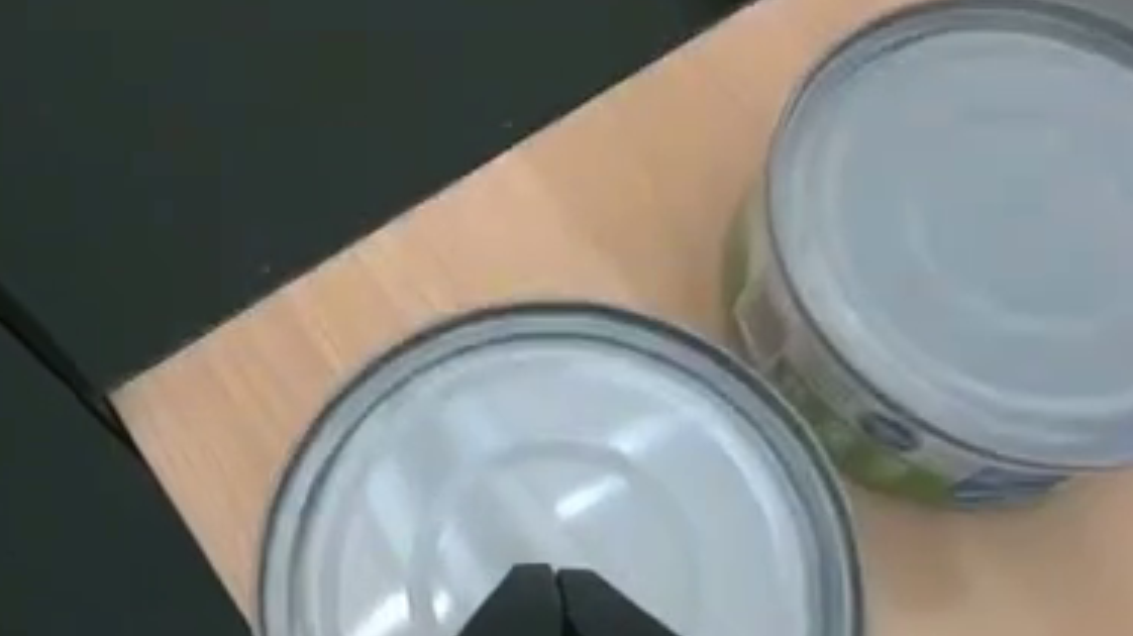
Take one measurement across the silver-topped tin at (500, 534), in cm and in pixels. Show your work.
True span ≈ 8.3 cm
Edges: (264, 554), (844, 507)
Apparent span = √((844 − 264)² + (554 − 507)²) = 582 px
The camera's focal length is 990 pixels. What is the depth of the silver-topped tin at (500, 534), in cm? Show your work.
Depth = focal length × true span ÷ apparent span = 990 × 8.3 ÷ 582 = 14.1 cm
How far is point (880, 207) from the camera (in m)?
0.157
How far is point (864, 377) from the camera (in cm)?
14.8
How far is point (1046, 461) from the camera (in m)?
0.145
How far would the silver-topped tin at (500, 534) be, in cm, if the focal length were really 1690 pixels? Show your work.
Depth = focal length × true span ÷ apparent span = 1690 × 8.3 ÷ 582 = 24.1 cm
